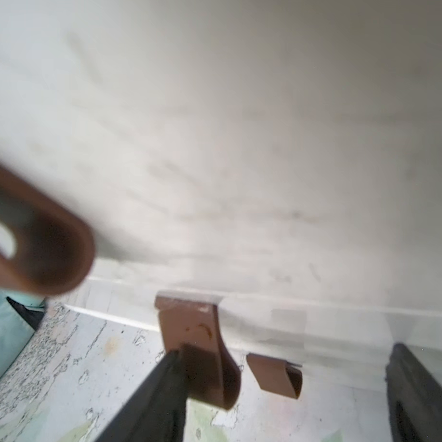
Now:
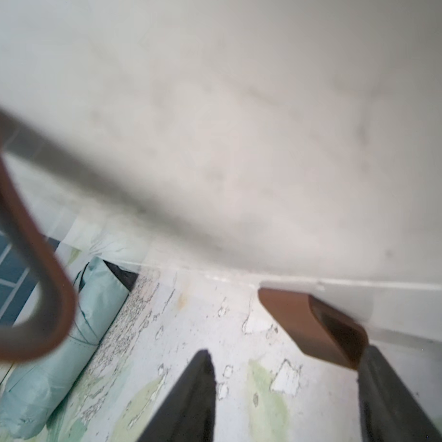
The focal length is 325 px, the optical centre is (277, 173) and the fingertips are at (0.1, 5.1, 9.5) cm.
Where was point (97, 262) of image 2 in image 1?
out of view
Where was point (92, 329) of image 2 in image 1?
out of view
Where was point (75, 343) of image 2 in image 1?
out of view
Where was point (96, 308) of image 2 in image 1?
out of view
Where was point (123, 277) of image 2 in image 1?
[29, 317]
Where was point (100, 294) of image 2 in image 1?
[0, 337]
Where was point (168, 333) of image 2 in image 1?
[95, 377]
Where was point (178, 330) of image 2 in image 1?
[109, 375]
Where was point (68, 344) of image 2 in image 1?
out of view
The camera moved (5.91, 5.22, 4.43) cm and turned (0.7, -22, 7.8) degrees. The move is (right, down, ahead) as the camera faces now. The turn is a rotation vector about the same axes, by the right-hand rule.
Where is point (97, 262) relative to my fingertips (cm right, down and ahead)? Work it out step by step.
Match in image 1: out of view, so can't triangulate
Estimated depth ≈ 28.8 cm
Right of the camera ≈ -16.0 cm
Down from the camera ≈ 7.4 cm
From the fingertips = (right, down, depth) - fingertips = (-16.0, 7.4, 28.8) - (0.1, 5.1, 9.5) = (-16.1, 2.3, 19.3) cm
Between the fingers? no
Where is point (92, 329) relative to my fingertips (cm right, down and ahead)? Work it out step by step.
Match in image 1: out of view, so can't triangulate
Estimated depth ≈ 26.9 cm
Right of the camera ≈ -15.4 cm
Down from the camera ≈ 12.1 cm
From the fingertips = (right, down, depth) - fingertips = (-15.4, 12.1, 26.9) - (0.1, 5.1, 9.5) = (-15.5, 7.0, 17.4) cm
Between the fingers? no
